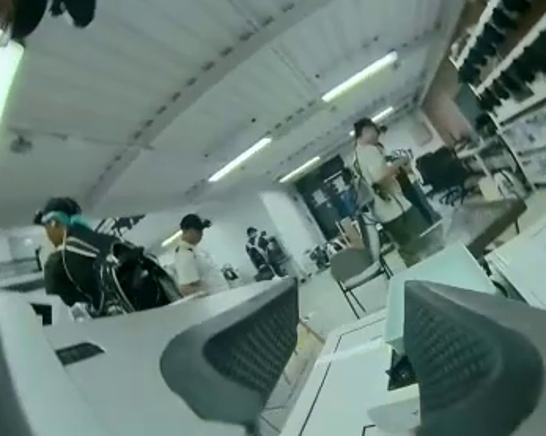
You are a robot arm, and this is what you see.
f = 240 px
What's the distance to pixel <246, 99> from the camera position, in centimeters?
It's 309.2 centimeters away.

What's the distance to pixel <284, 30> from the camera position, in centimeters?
It's 181.5 centimeters away.

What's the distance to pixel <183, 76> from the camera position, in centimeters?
It's 220.0 centimeters away.

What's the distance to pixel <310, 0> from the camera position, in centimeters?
It's 164.5 centimeters away.

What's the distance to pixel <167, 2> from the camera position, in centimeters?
It's 134.9 centimeters away.

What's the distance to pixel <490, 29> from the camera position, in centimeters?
It's 104.4 centimeters away.

